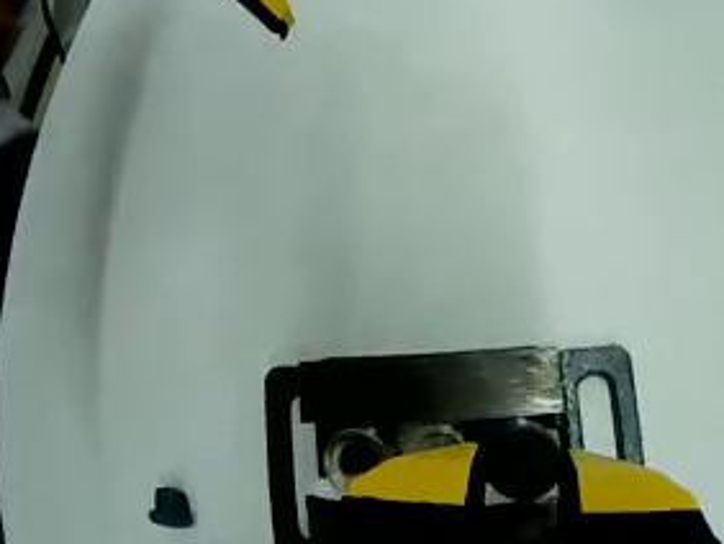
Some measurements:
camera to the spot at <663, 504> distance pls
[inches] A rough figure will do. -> 3
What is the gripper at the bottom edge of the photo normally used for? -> It is used for grasping and holding objects.
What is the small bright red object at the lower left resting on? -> The small object at the lower left is not bright red but dark blue-green, and it rests on a white surface.
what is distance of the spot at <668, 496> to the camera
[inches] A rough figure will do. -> 3
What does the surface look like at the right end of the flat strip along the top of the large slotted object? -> It looks like shiny bare metal with fine streaks or scuffs.
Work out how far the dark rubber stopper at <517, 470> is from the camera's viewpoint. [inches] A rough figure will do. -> 5
